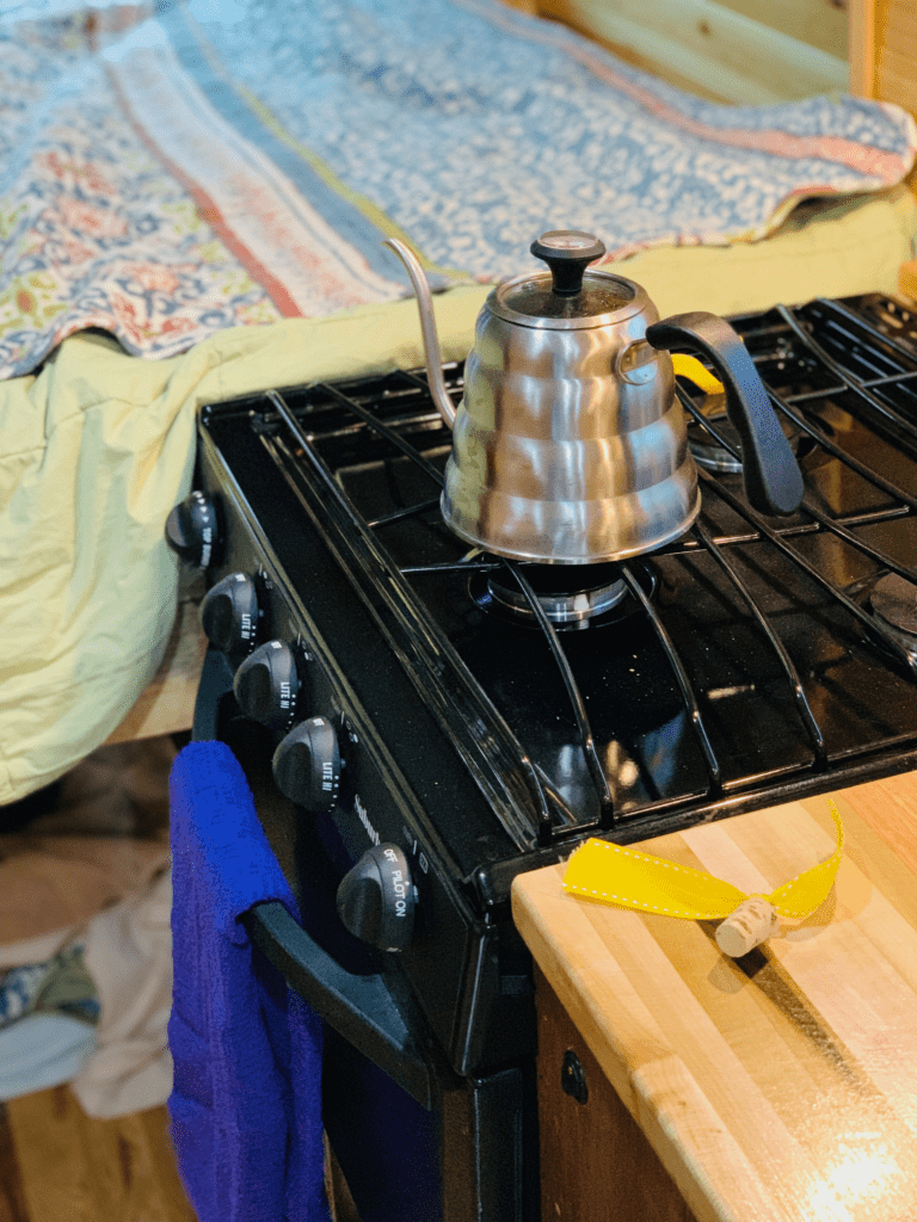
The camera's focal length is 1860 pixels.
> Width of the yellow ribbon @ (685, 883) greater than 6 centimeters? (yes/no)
no
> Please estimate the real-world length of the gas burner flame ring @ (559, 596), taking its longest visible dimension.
11 centimeters
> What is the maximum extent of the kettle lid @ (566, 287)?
8 centimeters
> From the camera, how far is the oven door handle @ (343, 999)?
102 centimeters
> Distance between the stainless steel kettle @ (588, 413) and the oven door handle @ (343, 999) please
35 centimeters
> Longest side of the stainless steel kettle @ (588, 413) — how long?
27 centimeters
